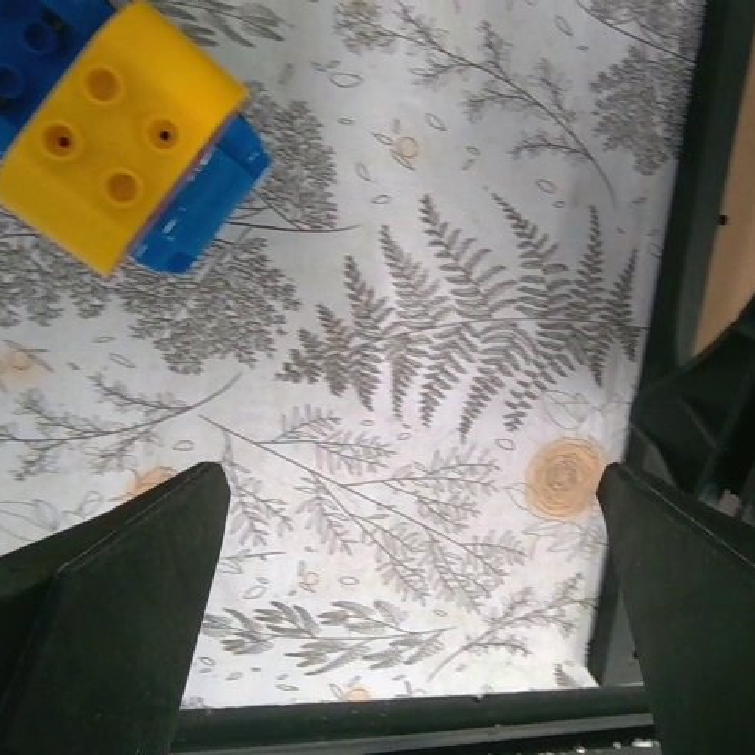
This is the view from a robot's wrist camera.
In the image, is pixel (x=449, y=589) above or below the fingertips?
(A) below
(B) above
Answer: (A) below
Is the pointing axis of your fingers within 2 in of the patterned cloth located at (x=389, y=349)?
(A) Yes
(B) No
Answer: (B) No
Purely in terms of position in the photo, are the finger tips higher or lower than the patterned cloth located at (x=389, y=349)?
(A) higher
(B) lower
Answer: (B) lower
